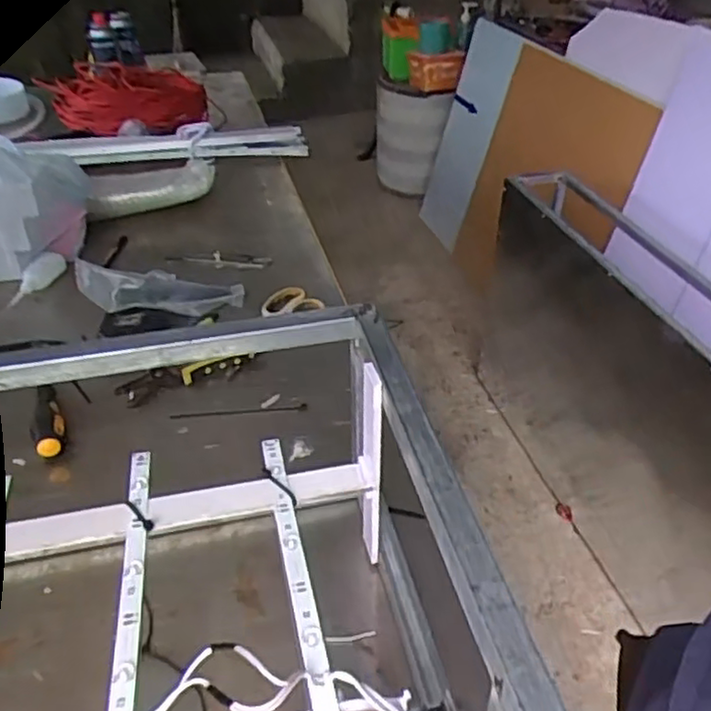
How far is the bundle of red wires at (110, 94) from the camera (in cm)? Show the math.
Edges: (34, 83), (206, 93)
Physical size ≈ 34.1 cm
Apparent size = sqrt((206 - 34)^2 + (93 - 83)^2) = 172 px
Focal length ≈ 680 px
Distance = focal length * physical size / apparent size = 680 * 34.1 / 172 = 134.8 cm
